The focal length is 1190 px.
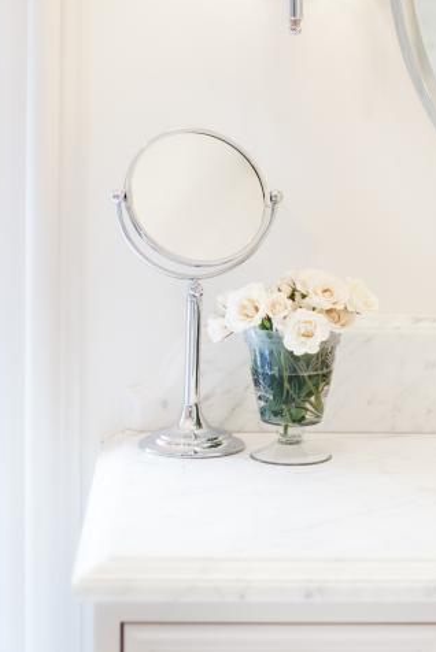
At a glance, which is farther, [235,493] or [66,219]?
[66,219]

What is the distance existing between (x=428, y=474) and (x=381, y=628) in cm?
32

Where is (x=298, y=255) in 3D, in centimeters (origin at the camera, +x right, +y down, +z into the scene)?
(11, -10, 163)

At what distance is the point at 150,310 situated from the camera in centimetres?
164

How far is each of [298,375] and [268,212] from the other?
0.78 feet

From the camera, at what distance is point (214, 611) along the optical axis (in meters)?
1.14

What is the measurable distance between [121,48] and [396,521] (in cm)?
76

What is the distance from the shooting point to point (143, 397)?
5.38 feet

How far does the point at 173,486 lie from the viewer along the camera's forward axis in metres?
1.35

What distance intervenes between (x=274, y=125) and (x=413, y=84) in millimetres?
197

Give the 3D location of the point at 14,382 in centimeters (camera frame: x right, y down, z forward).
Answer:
(-28, 8, 167)

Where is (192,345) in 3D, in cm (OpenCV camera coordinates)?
(-3, 3, 152)

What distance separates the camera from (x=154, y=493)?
4.36 feet

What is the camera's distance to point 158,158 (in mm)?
1568

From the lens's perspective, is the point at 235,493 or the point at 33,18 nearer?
the point at 235,493

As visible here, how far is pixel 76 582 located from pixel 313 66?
2.67 feet

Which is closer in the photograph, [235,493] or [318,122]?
[235,493]

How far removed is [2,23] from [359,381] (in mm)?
689

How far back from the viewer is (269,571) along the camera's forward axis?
3.63ft

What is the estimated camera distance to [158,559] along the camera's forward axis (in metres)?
1.12

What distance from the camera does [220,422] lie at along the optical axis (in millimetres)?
1640
